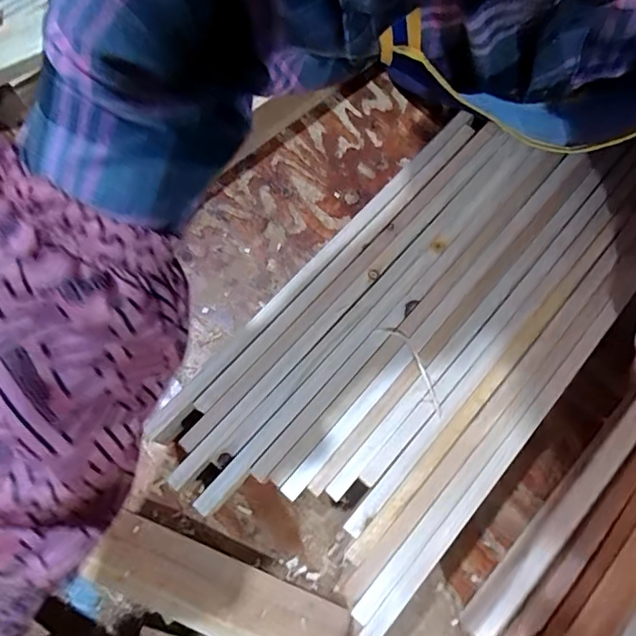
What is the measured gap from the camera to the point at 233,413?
431mm

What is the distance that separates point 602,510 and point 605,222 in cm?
28.0

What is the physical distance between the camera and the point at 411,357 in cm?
44.5

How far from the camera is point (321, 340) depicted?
453 mm

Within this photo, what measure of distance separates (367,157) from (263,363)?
300 mm

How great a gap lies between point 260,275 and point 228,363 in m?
0.128

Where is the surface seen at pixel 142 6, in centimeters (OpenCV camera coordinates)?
(-6.6, -11.7, 17.9)

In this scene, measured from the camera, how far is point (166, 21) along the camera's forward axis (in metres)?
0.182

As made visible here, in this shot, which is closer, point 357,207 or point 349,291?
point 349,291

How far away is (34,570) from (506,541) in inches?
15.24

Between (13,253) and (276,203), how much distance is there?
15.04 inches

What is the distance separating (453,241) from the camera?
1.595 feet

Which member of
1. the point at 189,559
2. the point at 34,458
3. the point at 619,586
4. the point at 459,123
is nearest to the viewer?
the point at 34,458

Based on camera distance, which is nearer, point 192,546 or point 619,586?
point 619,586

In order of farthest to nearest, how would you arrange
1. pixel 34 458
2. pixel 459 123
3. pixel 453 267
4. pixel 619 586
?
pixel 459 123 → pixel 453 267 → pixel 619 586 → pixel 34 458

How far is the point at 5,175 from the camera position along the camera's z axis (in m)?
0.234

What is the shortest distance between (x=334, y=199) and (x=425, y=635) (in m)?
0.454

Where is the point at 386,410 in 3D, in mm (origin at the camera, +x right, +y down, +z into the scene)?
(62, 83, 432)

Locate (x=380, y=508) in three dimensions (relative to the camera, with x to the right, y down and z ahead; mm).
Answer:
(53, 161, 405)

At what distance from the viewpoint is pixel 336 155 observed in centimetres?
58.9

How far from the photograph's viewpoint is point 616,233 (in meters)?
0.487

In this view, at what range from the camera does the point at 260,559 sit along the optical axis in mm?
443

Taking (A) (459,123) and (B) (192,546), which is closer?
(B) (192,546)
